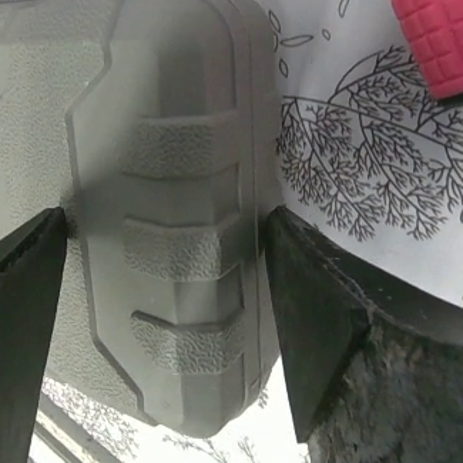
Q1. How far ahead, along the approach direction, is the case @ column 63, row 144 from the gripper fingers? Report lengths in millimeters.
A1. 11 mm

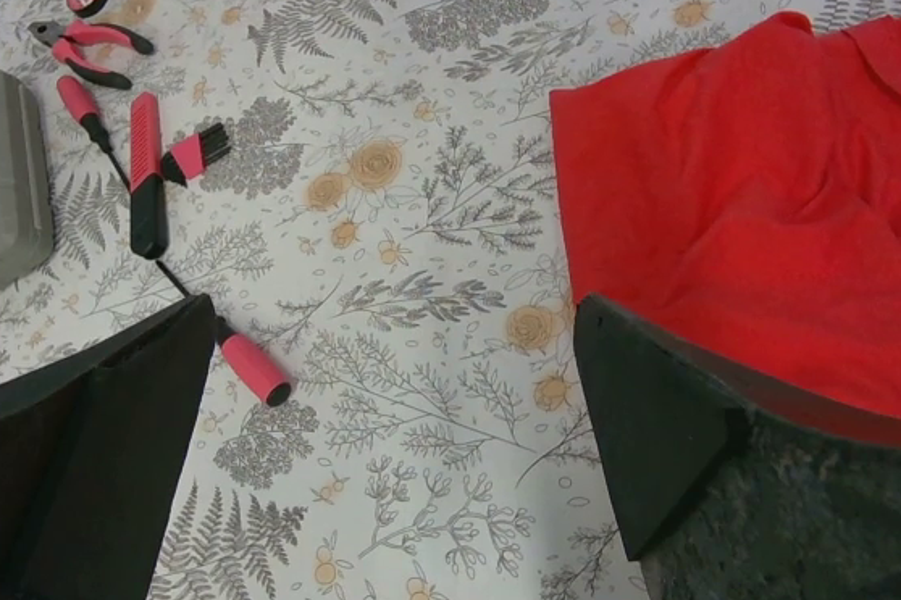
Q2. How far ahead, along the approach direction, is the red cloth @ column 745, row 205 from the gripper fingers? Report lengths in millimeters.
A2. 141 mm

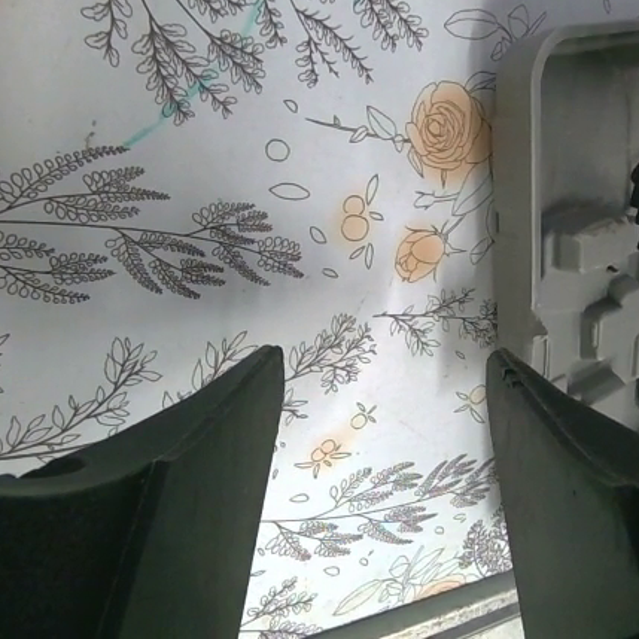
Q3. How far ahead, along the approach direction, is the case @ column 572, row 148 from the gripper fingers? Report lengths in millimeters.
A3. 79 mm

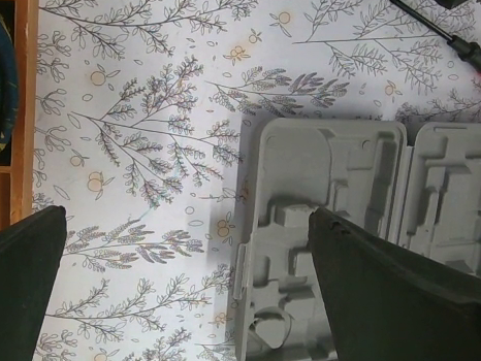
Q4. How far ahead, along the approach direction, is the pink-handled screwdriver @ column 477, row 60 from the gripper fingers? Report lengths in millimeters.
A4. 183 mm

